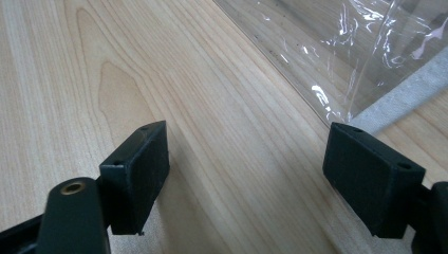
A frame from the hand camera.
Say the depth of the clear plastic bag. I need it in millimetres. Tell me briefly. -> 136 millimeters, roughly.
